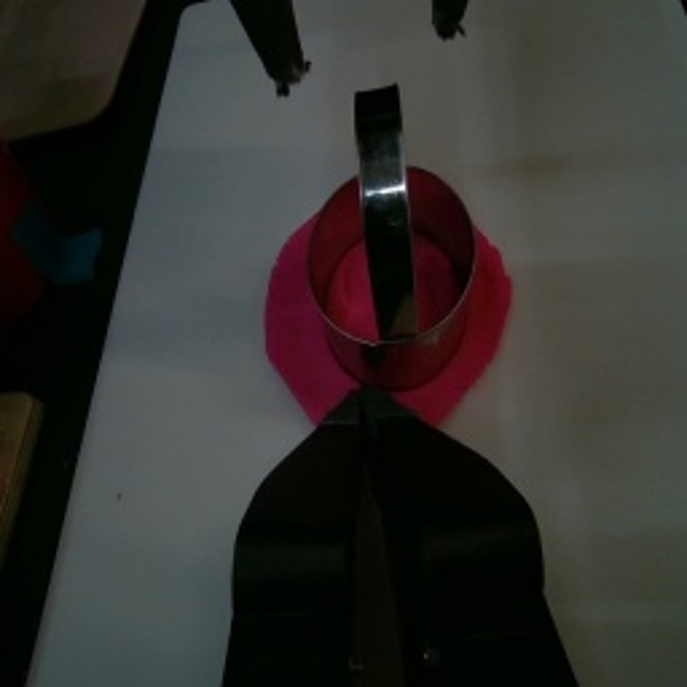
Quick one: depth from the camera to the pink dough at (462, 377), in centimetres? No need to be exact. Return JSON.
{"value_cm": 14}
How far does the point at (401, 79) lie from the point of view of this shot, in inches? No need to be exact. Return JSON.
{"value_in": 8}
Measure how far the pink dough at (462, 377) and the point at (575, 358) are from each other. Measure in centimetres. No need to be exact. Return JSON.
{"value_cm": 4}
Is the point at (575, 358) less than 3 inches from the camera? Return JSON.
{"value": false}
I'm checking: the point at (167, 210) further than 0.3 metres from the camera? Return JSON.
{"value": false}
